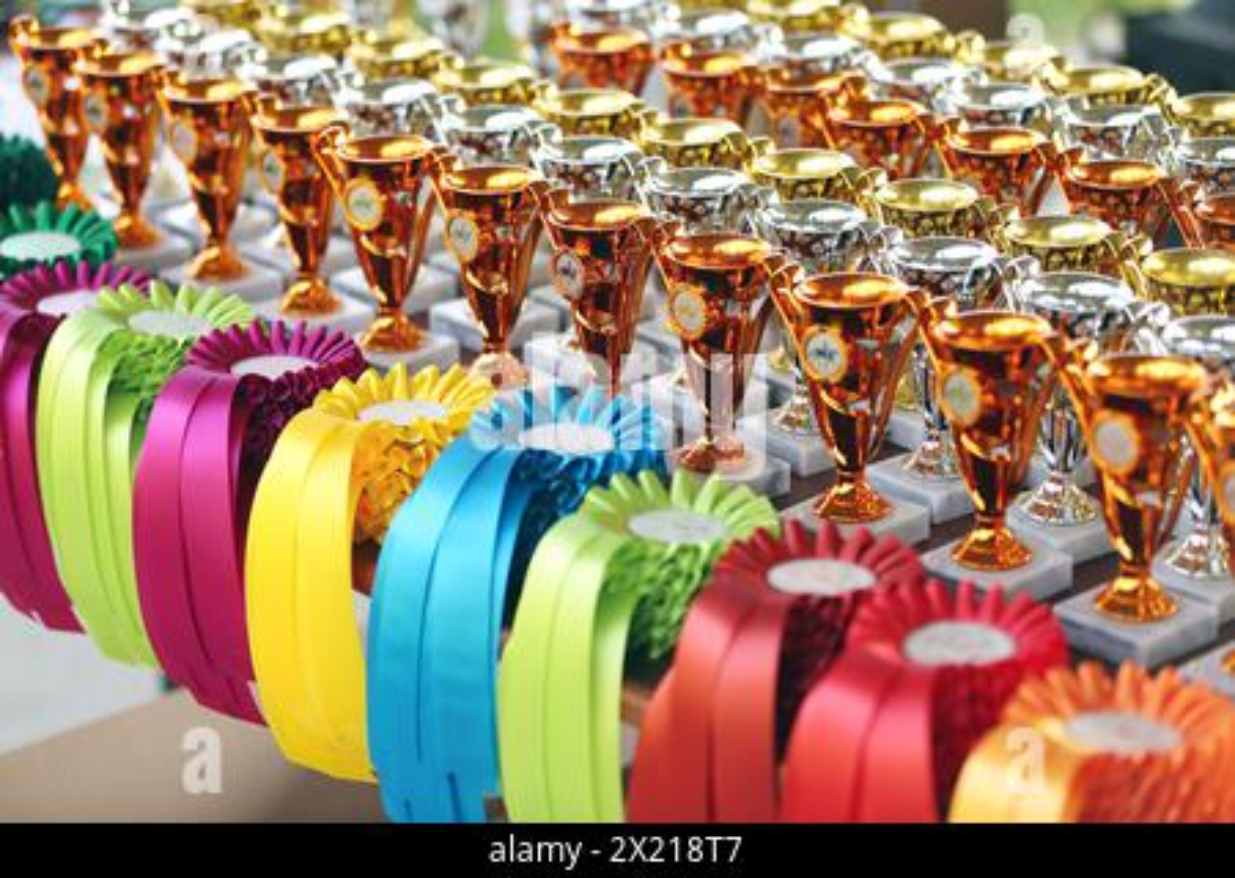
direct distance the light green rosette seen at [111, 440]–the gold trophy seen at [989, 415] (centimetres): 55
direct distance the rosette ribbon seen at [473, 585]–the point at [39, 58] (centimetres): 85
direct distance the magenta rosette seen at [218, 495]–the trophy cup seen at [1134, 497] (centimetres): 52
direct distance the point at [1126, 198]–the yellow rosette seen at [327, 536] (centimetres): 53
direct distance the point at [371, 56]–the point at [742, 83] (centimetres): 27
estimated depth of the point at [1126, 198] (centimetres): 212
